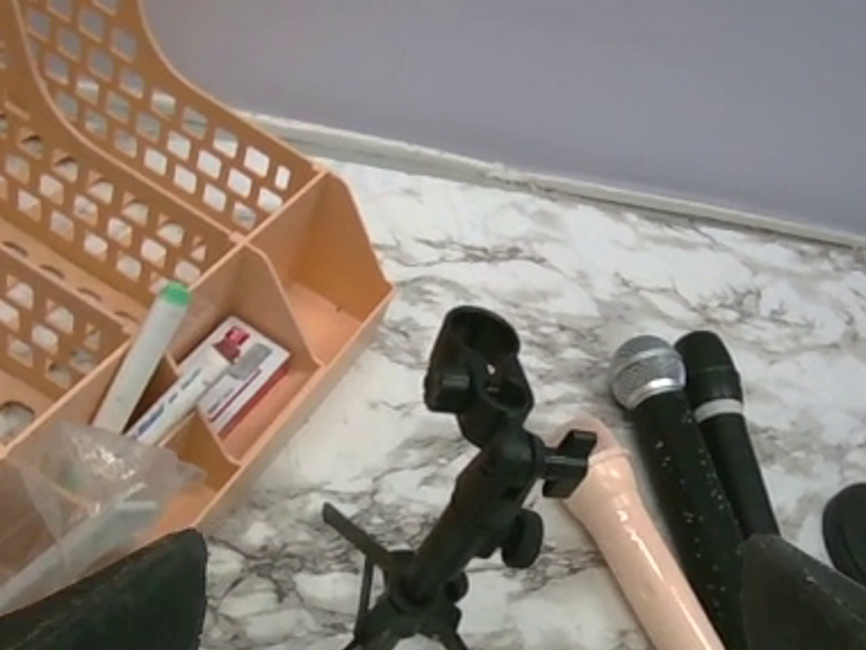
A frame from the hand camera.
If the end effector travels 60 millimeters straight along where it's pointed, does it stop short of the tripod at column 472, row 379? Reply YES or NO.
YES
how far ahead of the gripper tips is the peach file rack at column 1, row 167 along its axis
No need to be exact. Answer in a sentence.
The peach file rack at column 1, row 167 lies ahead of the gripper tips, along the gripper axis, by 326 millimeters.
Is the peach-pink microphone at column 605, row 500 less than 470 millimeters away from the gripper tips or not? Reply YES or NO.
YES
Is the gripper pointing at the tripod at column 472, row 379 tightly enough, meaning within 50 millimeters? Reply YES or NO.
NO
